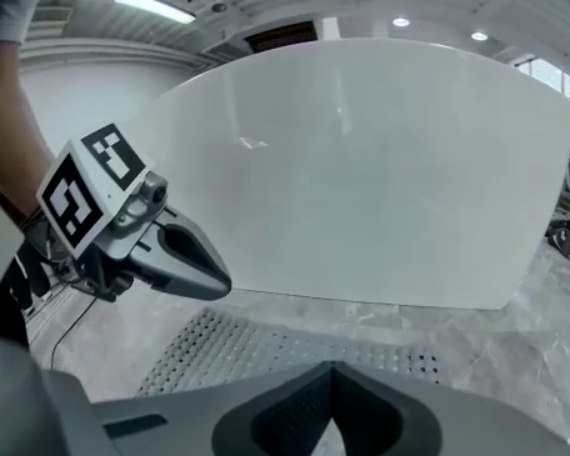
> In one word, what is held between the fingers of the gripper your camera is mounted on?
Nothing
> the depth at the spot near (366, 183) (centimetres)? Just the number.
33.8
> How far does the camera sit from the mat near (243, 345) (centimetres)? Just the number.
39.2
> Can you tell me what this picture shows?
It shows a wide-angle view over a gripper's jaws, with a second marker-covered gripper on the left, a large glossy white panel ahead, and a grey mat with holes on a marble-patterned surface.
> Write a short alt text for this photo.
A grey gripper with black and white square markers is seen beside a large white panel and a perforated mat on a marbled floor.
